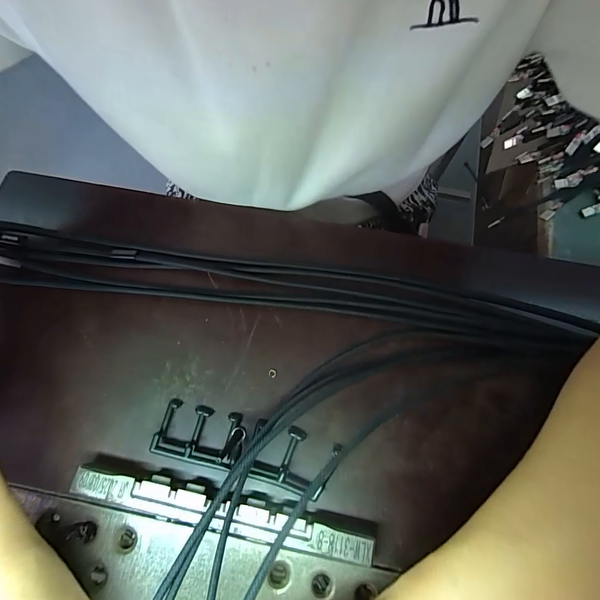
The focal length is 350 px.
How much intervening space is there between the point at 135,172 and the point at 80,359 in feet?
0.770

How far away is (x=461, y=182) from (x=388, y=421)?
0.765 m

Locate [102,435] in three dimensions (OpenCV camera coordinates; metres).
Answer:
(-0.131, 0.090, 0.224)

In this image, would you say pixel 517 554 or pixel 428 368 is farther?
pixel 428 368

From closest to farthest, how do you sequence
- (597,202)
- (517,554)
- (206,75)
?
1. (517,554)
2. (206,75)
3. (597,202)

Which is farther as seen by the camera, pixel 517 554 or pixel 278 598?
pixel 278 598

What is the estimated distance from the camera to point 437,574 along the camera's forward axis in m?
0.150

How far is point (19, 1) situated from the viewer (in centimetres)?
15.2

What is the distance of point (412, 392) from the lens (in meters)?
0.239

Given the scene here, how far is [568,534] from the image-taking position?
13.4cm

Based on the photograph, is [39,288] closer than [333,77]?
No

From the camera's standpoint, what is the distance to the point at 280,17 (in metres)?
0.146

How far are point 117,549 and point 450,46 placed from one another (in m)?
0.325

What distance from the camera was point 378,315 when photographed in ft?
0.864

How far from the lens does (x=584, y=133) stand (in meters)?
0.338

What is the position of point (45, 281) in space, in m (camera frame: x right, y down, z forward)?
(-0.191, -0.013, 0.257)

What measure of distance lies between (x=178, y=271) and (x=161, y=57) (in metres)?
0.139

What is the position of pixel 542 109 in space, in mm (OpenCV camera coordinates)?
(227, -177, 342)

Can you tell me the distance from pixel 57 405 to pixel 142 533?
4.02 inches

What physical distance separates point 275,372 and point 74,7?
0.698 feet

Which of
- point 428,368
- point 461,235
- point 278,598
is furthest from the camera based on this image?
point 461,235

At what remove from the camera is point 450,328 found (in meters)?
0.260

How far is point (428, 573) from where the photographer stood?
0.505 feet
